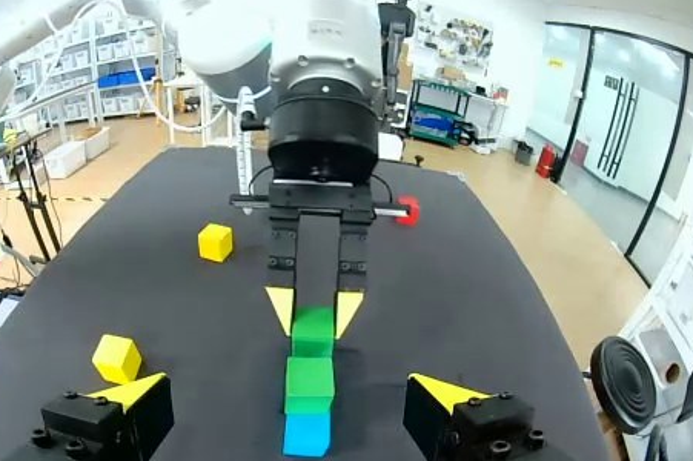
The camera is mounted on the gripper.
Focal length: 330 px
Estimate the distance that separates the yellow cube near (117, 357) and the green cube near (309, 395). Answer: around 15.6 cm
Across, is the green cube near (309, 395) bigger than 6 cm? Answer yes or no. Answer: no
Say the depth of the green cube near (309, 395). Answer: around 18.9 cm
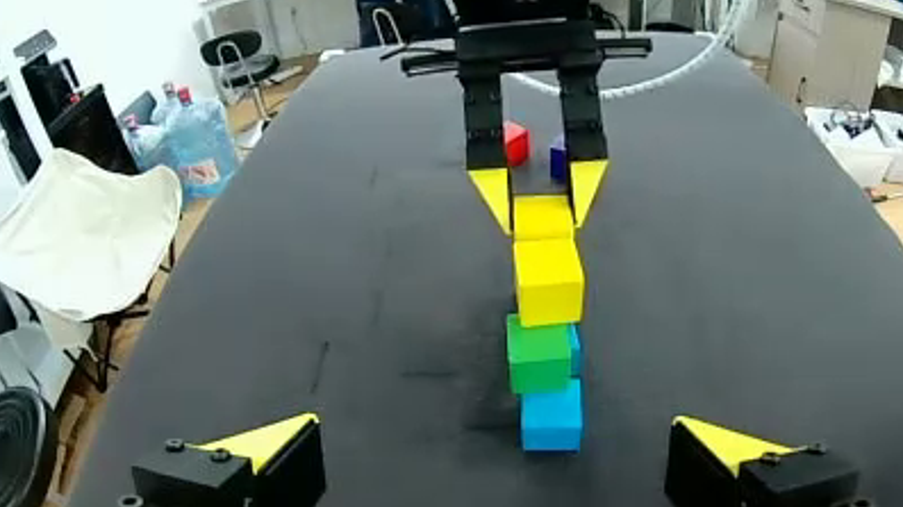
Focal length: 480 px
Estimate the distance that separates the red cube near (519, 142) and the green cube near (540, 353). Answer: around 26.4 cm
Say the depth of the green cube near (540, 353). Answer: around 22.4 cm
